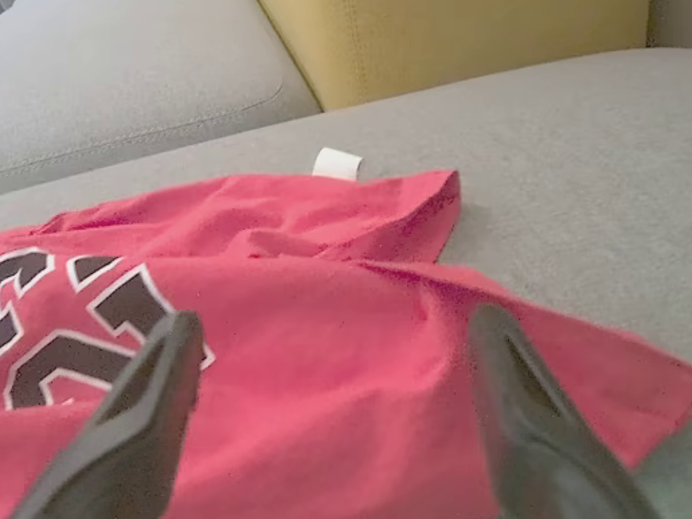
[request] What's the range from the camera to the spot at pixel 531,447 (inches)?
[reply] Around 3 inches.
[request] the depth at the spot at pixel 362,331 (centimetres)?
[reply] Around 21 centimetres.
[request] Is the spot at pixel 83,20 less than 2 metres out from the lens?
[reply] Yep
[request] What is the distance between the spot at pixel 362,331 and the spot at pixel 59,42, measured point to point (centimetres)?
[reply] Around 87 centimetres, point to point.
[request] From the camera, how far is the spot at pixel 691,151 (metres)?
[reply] 0.34 metres.
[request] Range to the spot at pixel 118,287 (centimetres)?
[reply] Depth: 23 centimetres.
